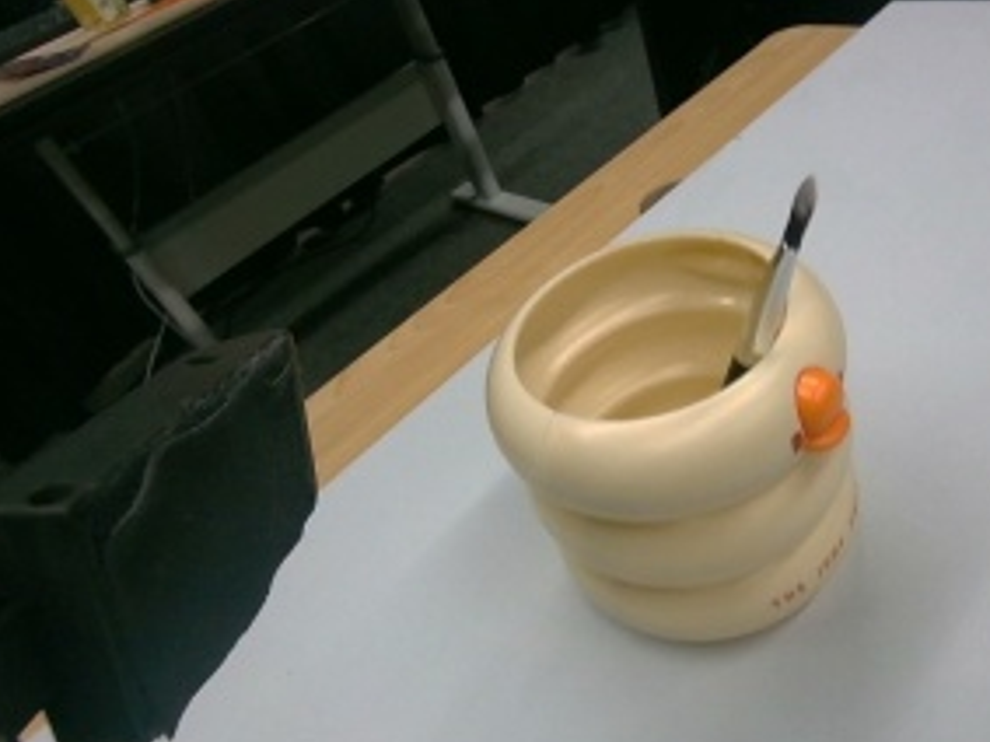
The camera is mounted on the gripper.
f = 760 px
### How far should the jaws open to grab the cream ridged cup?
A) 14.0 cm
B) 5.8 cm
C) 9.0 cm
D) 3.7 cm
C

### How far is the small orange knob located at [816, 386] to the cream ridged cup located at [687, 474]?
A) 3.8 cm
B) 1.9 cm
A

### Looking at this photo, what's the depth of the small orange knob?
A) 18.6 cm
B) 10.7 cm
A

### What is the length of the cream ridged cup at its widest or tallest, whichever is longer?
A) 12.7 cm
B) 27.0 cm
A

